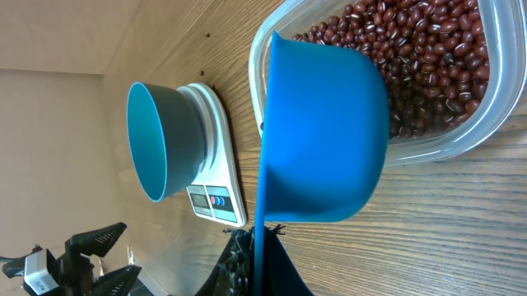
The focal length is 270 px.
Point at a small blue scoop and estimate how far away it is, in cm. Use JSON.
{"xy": [324, 139], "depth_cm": 9.6}
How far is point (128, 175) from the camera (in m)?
0.927
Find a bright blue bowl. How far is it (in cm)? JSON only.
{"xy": [163, 122], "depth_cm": 30.7}
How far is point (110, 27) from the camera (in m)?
0.685
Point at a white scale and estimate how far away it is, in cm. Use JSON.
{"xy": [215, 196], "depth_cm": 40.8}
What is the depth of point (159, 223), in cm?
71.9
